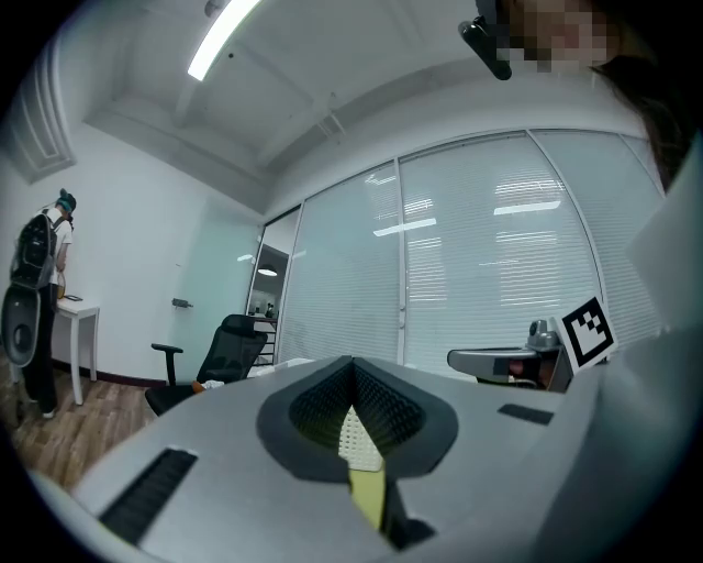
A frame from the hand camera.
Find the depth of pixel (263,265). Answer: about 229.1 centimetres
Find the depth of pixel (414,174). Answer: about 107.6 centimetres
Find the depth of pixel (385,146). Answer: about 129.9 centimetres
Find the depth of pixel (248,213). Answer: about 210.7 centimetres
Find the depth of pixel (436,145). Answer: about 100.4 centimetres
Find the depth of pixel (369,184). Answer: about 128.7 centimetres
